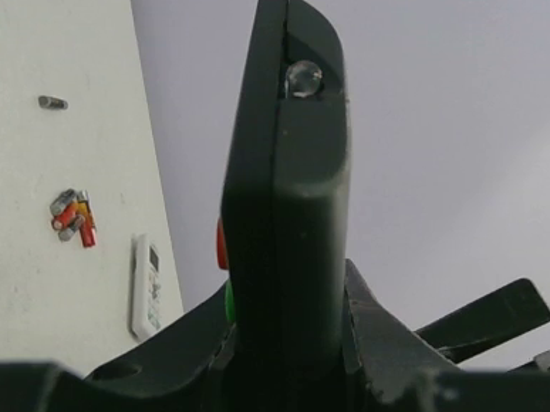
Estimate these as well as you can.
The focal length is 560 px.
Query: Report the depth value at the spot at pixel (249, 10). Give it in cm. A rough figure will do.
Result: 94
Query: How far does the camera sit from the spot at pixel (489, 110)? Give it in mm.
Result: 880
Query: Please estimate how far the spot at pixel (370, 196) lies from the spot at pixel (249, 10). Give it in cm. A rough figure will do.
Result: 38
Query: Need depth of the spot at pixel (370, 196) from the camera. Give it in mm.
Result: 876
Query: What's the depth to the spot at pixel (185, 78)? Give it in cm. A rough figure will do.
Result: 94
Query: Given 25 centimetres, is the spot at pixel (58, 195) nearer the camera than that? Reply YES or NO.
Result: NO.
